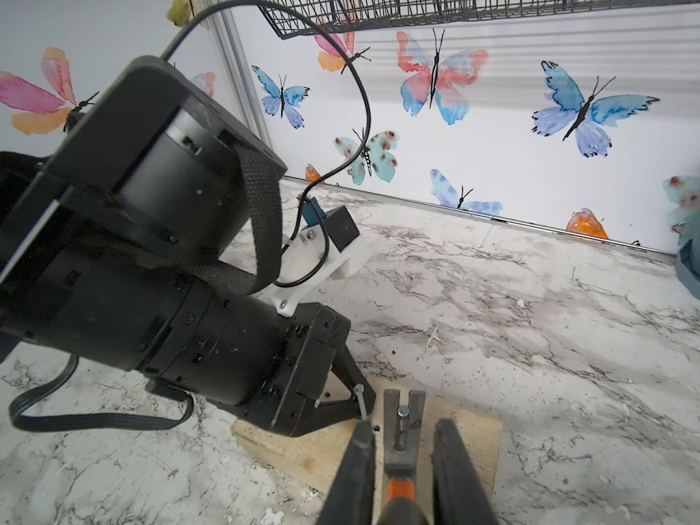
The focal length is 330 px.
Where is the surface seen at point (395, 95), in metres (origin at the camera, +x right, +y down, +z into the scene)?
(0.079, -0.263, 0.537)

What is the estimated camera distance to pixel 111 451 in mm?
335

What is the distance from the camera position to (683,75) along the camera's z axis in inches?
12.14

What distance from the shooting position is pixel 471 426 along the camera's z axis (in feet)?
0.736

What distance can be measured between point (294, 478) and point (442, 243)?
32.5 centimetres

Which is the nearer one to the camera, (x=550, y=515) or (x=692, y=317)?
(x=550, y=515)

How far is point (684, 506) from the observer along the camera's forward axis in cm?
20.0

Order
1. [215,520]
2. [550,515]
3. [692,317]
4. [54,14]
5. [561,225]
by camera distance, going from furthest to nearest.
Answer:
[54,14]
[561,225]
[692,317]
[215,520]
[550,515]

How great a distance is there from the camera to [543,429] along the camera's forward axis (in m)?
0.258

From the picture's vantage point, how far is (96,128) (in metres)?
0.124

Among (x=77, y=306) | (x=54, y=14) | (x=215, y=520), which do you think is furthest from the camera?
(x=54, y=14)

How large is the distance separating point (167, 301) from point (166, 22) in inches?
25.21

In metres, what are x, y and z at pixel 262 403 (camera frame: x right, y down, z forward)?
(-0.045, 0.070, 0.186)

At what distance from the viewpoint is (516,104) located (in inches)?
16.95

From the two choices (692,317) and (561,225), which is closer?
(692,317)

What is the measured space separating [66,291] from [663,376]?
0.420m

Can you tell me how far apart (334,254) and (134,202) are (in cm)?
12.5

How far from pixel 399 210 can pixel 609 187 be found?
12.39 inches

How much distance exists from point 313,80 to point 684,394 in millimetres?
667

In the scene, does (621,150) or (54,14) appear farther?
(54,14)

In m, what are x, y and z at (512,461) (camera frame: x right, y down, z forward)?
(0.129, 0.147, 0.246)

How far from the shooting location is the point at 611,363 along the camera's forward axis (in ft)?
0.929

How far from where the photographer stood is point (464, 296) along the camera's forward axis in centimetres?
38.4
